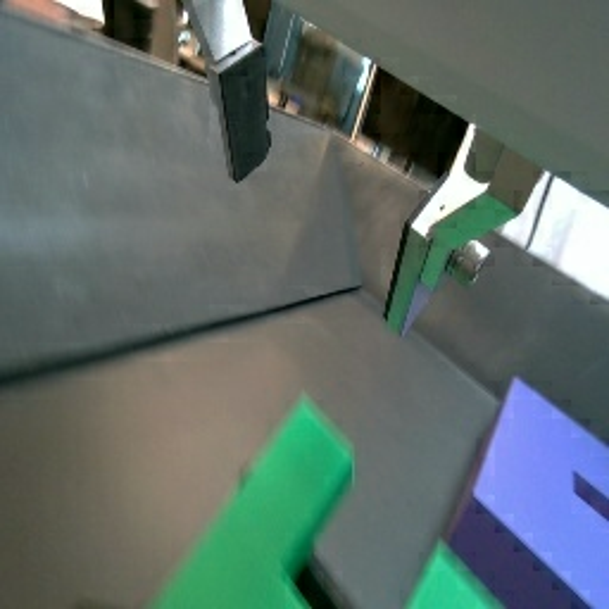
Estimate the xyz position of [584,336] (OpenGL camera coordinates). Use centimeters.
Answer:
(35.4, -3.0, -45.4)

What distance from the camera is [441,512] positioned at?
30.2cm

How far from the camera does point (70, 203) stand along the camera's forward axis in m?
0.280

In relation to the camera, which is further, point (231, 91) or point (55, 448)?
point (55, 448)

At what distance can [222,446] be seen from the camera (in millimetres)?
265

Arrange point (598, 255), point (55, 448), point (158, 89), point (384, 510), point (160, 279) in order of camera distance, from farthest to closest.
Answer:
1. point (598, 255)
2. point (158, 89)
3. point (160, 279)
4. point (384, 510)
5. point (55, 448)

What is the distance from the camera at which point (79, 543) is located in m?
0.185

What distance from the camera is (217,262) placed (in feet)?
1.242

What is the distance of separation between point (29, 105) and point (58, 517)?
223 millimetres

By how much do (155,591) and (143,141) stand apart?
28.0 cm

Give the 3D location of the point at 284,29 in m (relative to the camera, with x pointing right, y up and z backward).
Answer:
(-0.103, 1.567, -2.806)

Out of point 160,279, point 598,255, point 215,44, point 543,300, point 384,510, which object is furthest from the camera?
point 598,255

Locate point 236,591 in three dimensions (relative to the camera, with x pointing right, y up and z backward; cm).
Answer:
(-2.3, -8.1, -13.8)

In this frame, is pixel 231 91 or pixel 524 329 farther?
pixel 524 329

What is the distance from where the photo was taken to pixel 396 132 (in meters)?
2.688

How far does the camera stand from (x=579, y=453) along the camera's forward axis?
0.343 metres

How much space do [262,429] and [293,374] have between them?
0.077m

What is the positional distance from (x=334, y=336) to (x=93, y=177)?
0.921ft

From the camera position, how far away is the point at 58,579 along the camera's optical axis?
0.561 ft

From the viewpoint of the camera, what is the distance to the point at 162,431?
25.4cm

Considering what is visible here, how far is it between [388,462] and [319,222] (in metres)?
0.295

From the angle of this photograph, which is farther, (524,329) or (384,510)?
(524,329)

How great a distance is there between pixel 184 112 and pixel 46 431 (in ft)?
0.879
